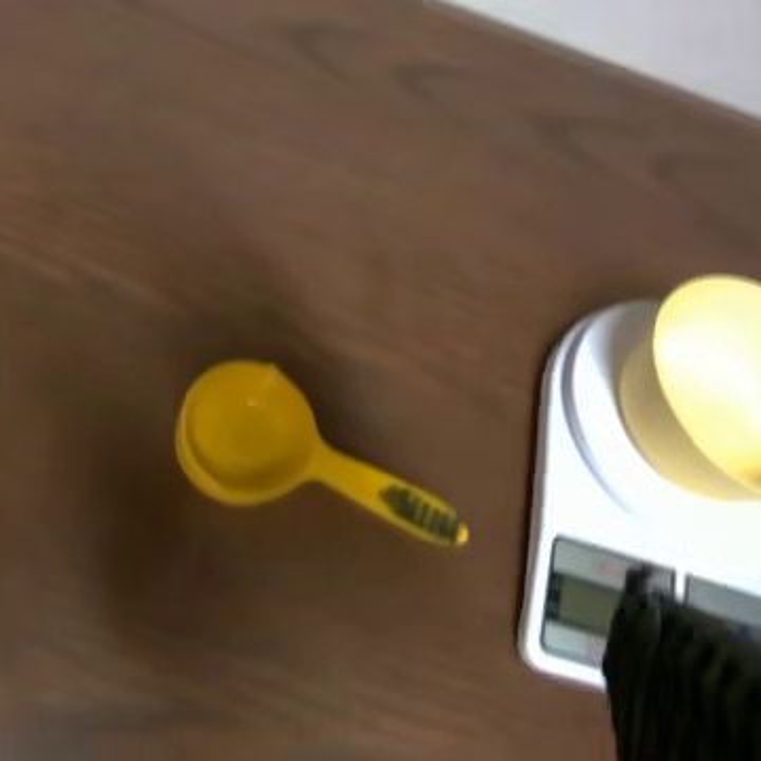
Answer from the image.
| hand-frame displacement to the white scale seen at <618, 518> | Right: 16.4 cm; down: 14.1 cm; forward: 20.8 cm. |
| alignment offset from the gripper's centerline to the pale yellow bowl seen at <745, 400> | Right: 24.4 cm; down: 9.9 cm. |
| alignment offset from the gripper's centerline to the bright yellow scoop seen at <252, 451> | Left: 1.8 cm; down: 9.5 cm. |
